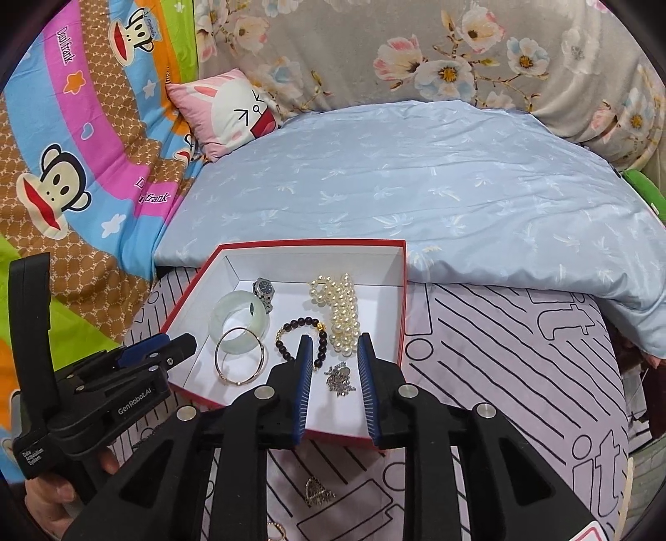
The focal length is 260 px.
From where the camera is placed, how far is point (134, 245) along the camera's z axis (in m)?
0.394

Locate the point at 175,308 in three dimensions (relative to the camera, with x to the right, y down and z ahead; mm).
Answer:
(-172, 31, 242)

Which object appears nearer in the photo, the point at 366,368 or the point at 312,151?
the point at 366,368

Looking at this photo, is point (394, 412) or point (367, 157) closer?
point (394, 412)

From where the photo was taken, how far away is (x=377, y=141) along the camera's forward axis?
21.96 inches

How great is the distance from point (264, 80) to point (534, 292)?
109.4 centimetres

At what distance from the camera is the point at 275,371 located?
93 mm

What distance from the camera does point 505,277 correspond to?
23.7 centimetres

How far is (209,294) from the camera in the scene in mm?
290

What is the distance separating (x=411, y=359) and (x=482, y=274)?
0.393 feet

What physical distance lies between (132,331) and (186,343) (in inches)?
9.55

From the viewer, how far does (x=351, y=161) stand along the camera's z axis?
0.483 meters

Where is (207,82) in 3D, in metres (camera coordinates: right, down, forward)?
(-0.439, -0.681, 0.612)

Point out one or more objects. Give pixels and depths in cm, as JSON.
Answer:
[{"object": "silver charm", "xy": [339, 379], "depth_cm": 22.2}, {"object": "loose pendant", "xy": [318, 492], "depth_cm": 15.2}]

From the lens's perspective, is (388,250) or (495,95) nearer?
(388,250)

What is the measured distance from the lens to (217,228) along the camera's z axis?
15.33 inches

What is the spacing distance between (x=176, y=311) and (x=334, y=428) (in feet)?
0.655

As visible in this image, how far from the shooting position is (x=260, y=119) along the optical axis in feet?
2.613
